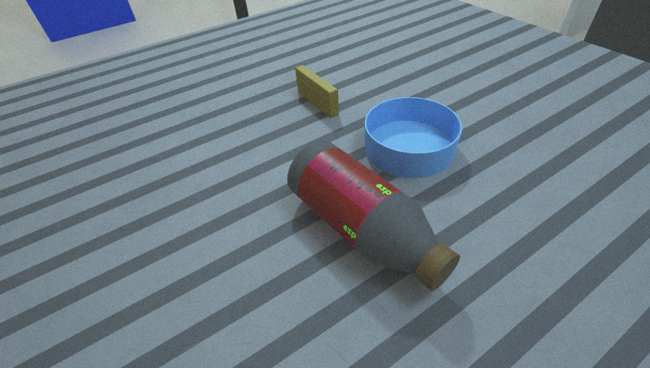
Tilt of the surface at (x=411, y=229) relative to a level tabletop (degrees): 28
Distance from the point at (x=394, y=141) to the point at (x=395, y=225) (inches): 6.1
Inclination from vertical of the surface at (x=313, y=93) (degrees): 0
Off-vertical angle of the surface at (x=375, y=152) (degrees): 2
